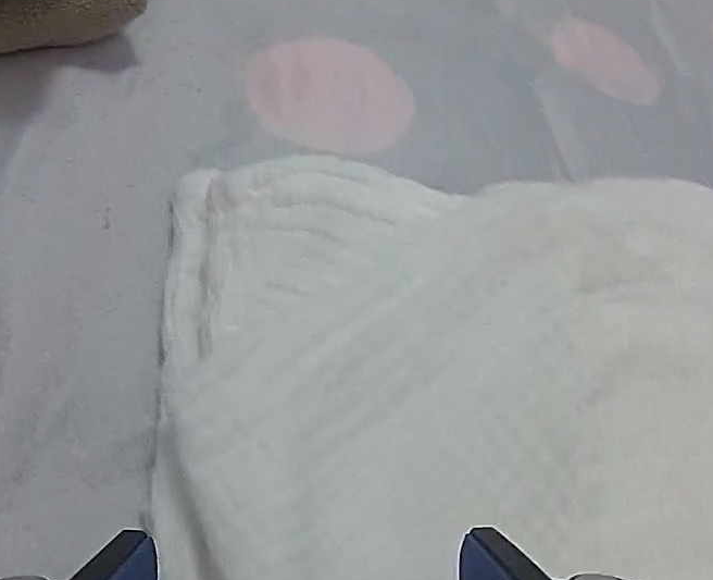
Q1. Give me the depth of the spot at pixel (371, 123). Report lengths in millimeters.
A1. Approximately 321mm.

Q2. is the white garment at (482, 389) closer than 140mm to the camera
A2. No.

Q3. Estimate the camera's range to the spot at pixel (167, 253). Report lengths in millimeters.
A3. Approximately 252mm.

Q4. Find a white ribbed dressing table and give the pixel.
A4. No white ribbed dressing table in this image.

